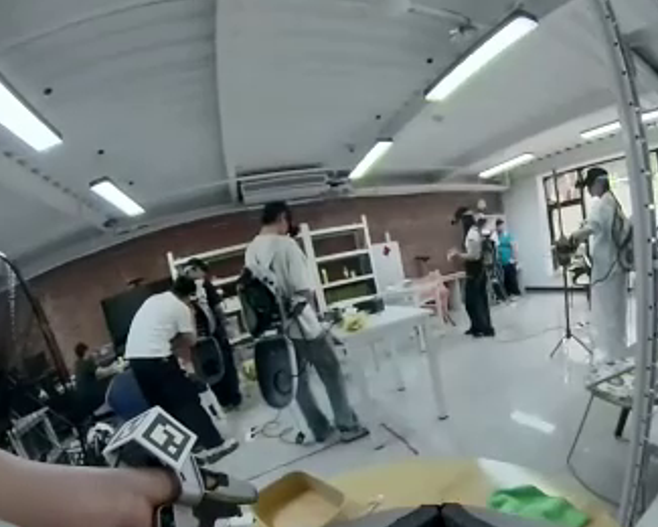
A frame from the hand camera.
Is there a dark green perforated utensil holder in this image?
nope
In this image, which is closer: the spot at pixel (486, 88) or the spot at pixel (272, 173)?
the spot at pixel (486, 88)
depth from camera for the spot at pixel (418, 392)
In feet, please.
approx. 7.8 feet
